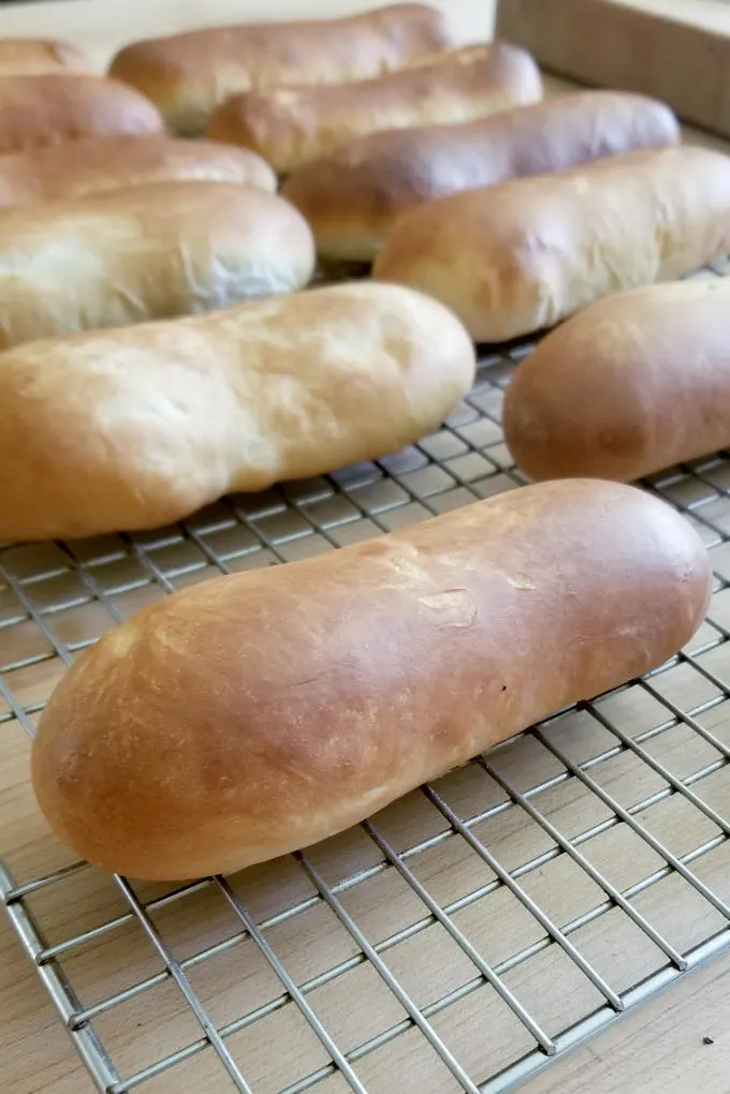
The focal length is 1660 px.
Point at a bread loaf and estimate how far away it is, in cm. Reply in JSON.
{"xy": [354, 677], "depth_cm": 35.9}
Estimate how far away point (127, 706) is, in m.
0.35
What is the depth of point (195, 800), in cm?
34.6
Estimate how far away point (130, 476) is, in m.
0.44
